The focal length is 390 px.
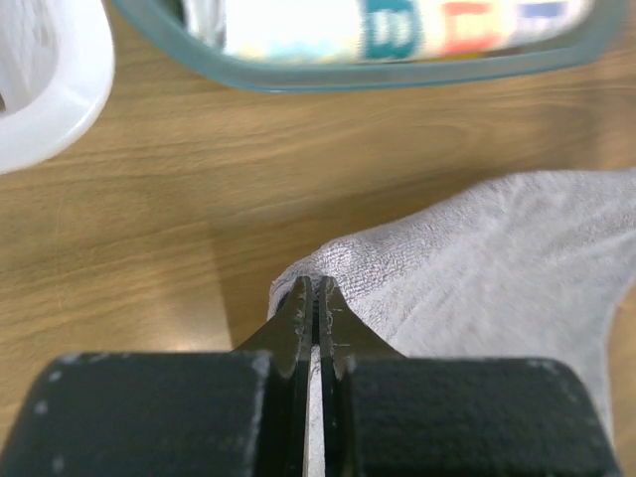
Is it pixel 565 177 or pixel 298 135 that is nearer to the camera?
pixel 298 135

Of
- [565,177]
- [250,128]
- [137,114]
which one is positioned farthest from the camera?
[565,177]

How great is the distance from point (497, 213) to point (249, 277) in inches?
7.97

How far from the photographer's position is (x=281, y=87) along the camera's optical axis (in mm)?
174

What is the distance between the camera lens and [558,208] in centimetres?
33.8

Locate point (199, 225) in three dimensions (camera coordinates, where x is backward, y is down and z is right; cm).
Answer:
(-22.7, -0.6, -7.1)

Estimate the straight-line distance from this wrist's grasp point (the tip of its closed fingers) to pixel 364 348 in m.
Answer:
0.070

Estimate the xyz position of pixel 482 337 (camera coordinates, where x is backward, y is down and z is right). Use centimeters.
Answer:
(-31.2, 8.3, 13.2)

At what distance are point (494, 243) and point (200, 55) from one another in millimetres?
259

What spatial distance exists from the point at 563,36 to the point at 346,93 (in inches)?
6.28

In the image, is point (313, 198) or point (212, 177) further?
point (313, 198)

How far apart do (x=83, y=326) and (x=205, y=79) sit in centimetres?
15.4

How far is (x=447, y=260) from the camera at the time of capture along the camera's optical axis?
0.944 ft

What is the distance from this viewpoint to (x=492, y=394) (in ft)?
0.102

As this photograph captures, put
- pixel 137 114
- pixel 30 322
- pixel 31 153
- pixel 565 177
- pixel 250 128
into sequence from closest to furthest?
pixel 31 153 → pixel 30 322 → pixel 137 114 → pixel 250 128 → pixel 565 177

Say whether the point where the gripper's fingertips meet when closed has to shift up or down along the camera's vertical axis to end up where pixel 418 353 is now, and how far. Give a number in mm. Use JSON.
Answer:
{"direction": "down", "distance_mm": 69}

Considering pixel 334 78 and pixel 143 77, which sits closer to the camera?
pixel 334 78

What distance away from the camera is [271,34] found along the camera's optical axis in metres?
0.186

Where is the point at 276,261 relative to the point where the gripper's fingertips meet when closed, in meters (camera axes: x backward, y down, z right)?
(-0.097, -0.001, -0.026)

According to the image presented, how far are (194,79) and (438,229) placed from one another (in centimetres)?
18.6

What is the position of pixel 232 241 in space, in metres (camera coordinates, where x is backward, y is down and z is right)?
(-0.234, 0.004, -0.054)

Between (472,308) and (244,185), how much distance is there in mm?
204

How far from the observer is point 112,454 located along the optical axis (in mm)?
28

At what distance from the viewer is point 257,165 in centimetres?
24.2

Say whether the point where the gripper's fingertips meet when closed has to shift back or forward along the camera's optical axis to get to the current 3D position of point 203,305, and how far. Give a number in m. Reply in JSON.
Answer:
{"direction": "forward", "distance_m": 0.077}

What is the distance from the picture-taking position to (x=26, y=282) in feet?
0.621

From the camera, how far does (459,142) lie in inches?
12.37
